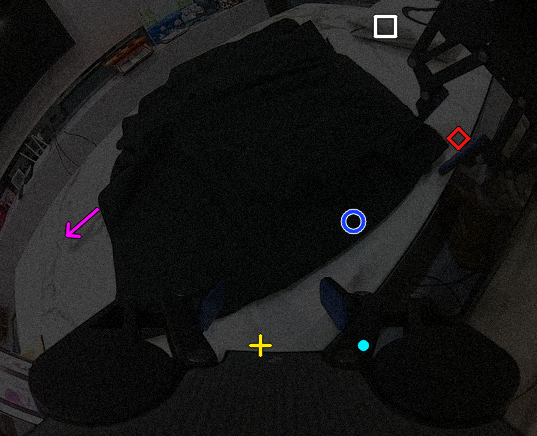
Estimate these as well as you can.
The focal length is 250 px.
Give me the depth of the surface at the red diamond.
~18.7 cm
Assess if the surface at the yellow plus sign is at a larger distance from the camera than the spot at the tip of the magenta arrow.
no
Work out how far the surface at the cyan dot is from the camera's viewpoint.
~6.2 cm
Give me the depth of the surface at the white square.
~24.3 cm
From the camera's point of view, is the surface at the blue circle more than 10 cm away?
yes
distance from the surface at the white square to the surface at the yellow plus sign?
~41.5 cm
